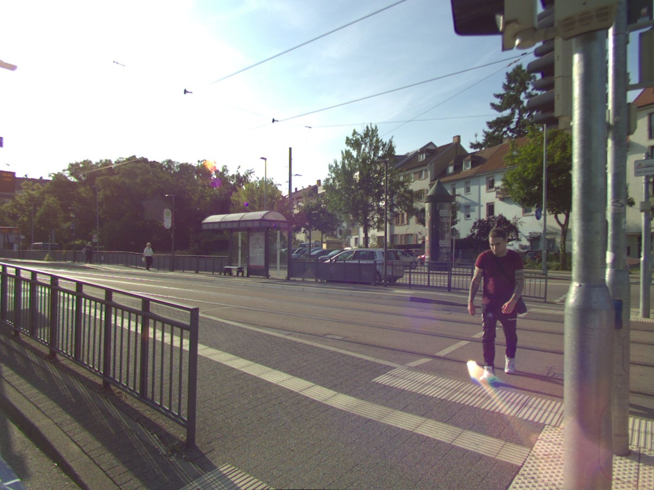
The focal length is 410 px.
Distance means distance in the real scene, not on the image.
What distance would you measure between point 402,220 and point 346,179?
623 inches

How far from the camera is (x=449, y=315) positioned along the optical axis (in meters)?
9.16

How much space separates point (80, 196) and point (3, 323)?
57.7 metres

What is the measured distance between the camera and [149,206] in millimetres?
45775

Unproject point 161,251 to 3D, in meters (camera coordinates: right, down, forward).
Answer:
(-19.45, 0.74, 46.81)

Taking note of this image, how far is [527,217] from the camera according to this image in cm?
4340

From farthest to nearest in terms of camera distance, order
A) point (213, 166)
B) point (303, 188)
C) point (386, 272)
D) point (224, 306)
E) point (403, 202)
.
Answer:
point (213, 166) > point (403, 202) > point (303, 188) > point (386, 272) > point (224, 306)

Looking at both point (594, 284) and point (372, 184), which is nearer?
point (594, 284)

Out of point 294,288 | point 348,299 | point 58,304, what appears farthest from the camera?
point 294,288

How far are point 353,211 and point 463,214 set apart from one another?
44.6ft

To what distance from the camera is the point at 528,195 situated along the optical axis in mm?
31309

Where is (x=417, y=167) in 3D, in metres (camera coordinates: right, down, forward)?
(12.68, -10.57, 57.96)

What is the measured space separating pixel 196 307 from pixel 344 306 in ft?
12.4

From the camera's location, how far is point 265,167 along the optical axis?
33477mm

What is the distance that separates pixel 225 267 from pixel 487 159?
130 ft

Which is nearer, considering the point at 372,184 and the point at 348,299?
the point at 348,299

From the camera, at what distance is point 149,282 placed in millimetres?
17963

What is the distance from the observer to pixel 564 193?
28.2 metres

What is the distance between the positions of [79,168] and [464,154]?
173 ft

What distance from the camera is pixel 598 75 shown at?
1580 millimetres

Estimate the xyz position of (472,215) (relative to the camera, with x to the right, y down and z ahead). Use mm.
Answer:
(17218, -3355, 49539)

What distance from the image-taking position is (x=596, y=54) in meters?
1.57

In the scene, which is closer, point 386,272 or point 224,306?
point 224,306
